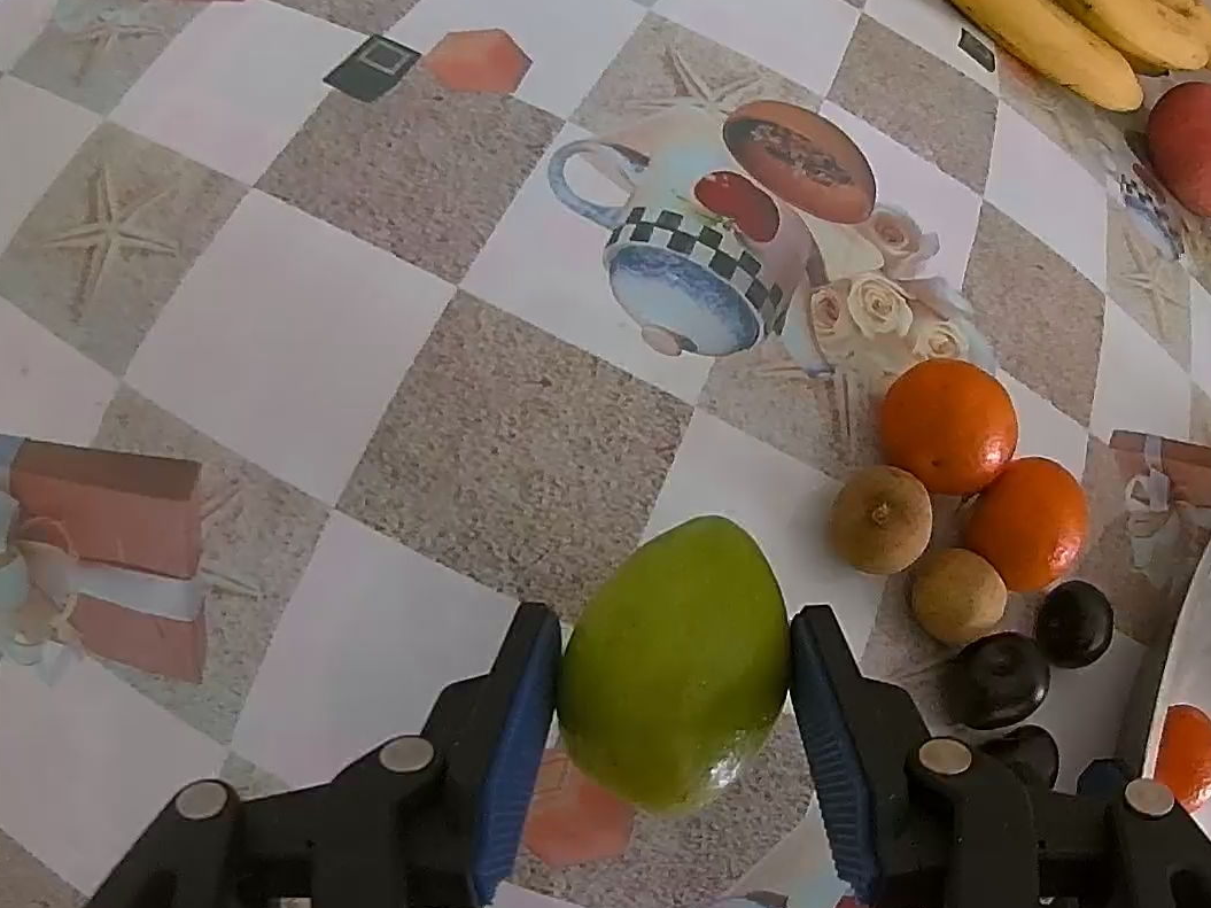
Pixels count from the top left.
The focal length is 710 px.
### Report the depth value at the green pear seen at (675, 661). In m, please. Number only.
0.104

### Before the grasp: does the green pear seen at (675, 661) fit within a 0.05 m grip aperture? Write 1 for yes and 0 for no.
1

